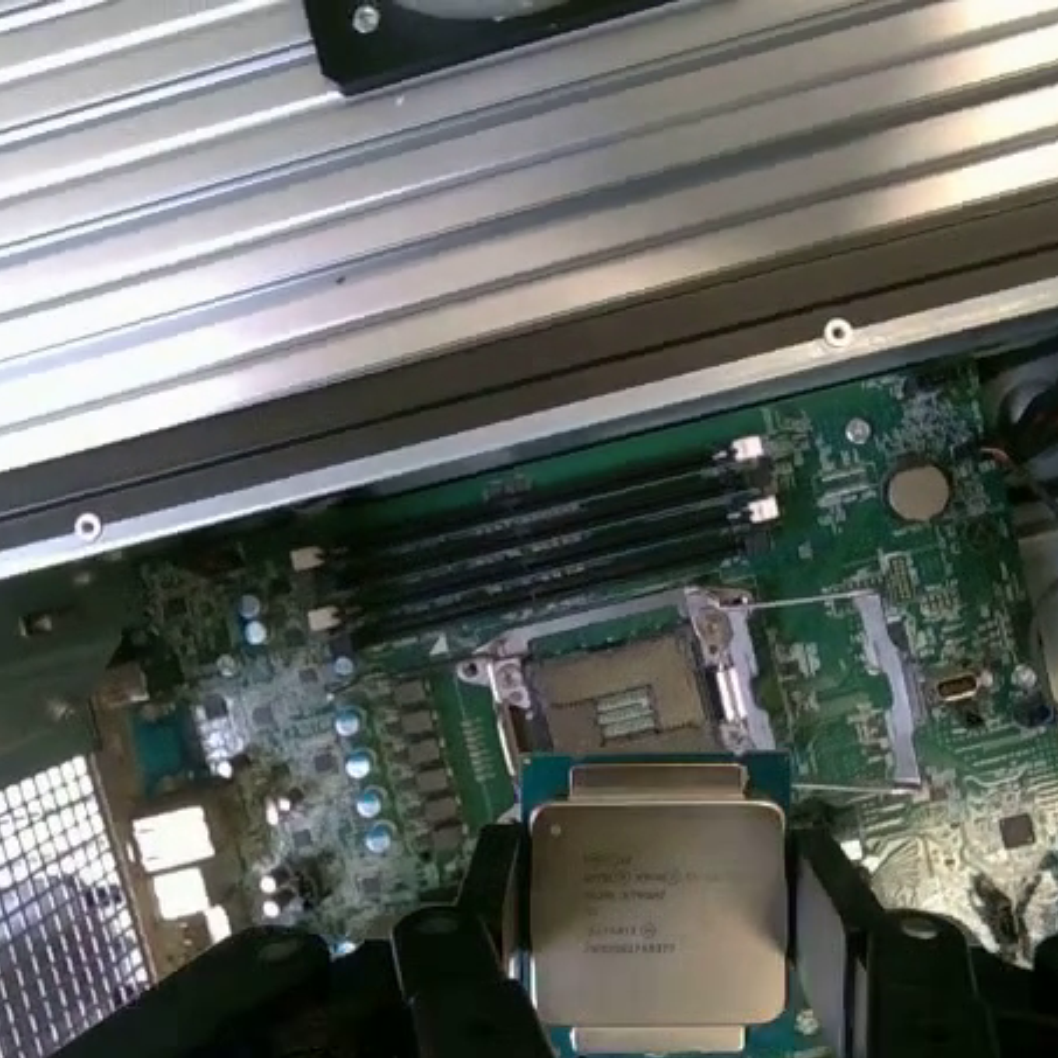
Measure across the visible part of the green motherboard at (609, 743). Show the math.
Physical size ≈ 27.6 cm
Endpoints: (249, 824), (1029, 650)
Size in the image = √((1029 − 249)² + (824 − 650)²) = 799 px
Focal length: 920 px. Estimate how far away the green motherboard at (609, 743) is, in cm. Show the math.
Depth = focal length × physical size / size in the image = 920 × 27.6 / 799 = 31.8 cm
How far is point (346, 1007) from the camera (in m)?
0.10
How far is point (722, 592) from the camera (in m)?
0.31
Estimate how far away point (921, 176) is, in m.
0.33
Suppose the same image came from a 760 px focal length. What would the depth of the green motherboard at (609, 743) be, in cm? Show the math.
Depth = focal length × physical size / size in the image = 760 × 27.6 / 799 = 26.3 cm
